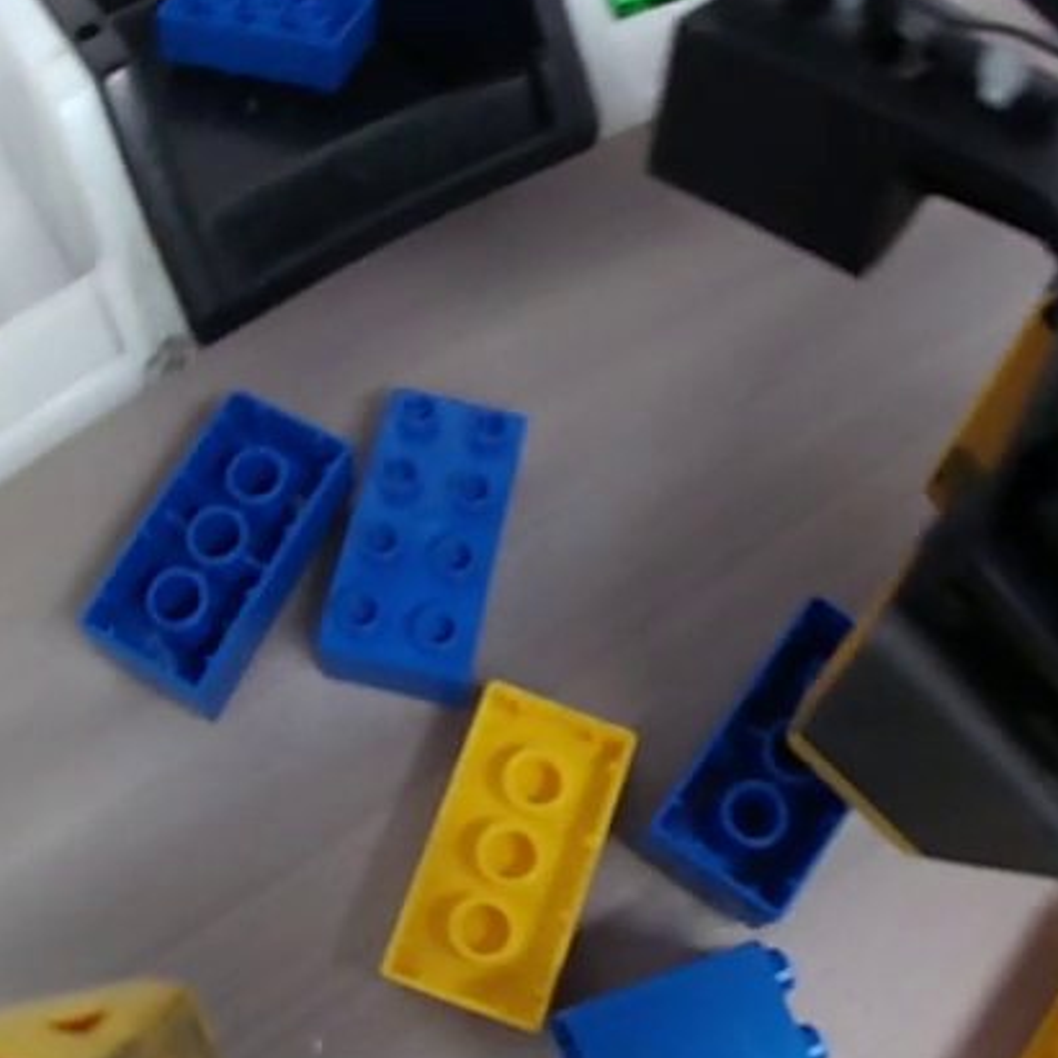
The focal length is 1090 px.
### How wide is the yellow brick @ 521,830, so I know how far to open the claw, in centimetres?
3 centimetres

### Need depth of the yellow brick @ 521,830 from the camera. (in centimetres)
21 centimetres

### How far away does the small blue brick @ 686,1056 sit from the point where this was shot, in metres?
0.17 metres

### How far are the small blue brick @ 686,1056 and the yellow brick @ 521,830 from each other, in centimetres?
6 centimetres

